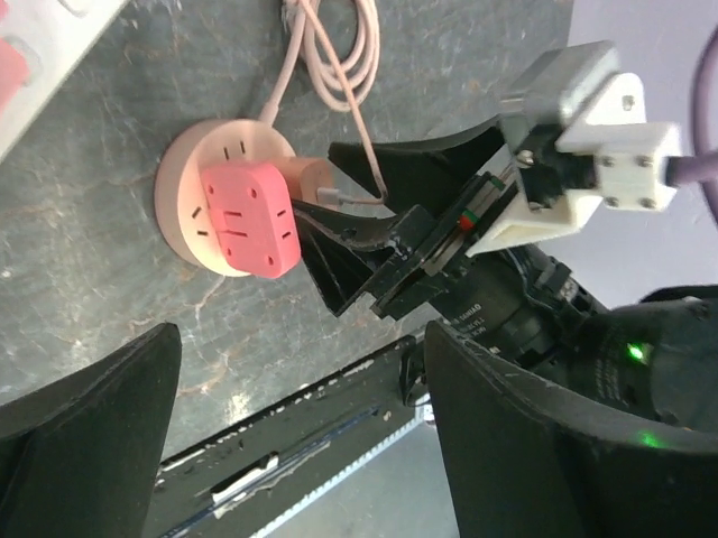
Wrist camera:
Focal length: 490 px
Prompt: If a plan requires the round socket to be left of the gripper in the camera view, is that requirement met?
Response: Yes

Prompt: Would pulling the round socket to the left bring it closer to the centre of the photo?
Response: No

Prompt: Which way, right or left, should you tell someone standing behind the camera and facing the same way to turn so the red-pink plug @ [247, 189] is straight ahead?
Response: Left

